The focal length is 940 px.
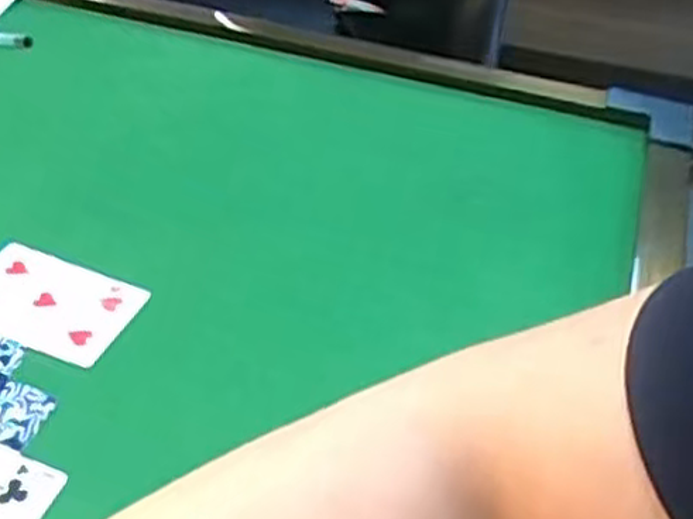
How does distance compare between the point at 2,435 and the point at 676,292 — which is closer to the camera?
the point at 676,292

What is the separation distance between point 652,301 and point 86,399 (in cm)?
28.1

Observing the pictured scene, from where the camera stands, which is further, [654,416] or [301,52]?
[301,52]

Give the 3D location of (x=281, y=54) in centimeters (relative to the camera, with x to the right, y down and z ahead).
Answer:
(-4.7, -15.0, 67.4)

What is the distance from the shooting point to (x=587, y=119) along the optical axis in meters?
0.65

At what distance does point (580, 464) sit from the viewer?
22.2cm

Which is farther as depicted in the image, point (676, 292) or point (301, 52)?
point (301, 52)

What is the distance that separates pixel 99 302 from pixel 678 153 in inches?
14.75

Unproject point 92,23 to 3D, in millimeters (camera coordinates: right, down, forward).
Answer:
(-190, -177, 685)

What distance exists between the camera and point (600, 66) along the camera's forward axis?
171.4 centimetres

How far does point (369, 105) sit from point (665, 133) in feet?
0.64

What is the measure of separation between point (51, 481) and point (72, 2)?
0.44m

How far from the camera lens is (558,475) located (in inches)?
8.84

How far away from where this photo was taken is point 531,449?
0.23 meters

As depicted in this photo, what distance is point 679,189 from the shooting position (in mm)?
628

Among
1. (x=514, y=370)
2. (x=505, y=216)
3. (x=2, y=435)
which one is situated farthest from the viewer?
(x=505, y=216)

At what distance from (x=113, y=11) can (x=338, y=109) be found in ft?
0.70

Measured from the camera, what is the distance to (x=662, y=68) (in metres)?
1.72

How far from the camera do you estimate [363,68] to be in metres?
0.67

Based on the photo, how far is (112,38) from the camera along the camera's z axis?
0.67m

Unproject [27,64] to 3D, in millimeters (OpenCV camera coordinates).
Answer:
(-227, -139, 653)

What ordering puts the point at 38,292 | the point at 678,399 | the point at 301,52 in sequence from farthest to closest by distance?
the point at 301,52 > the point at 38,292 > the point at 678,399

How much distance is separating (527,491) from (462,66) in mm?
484
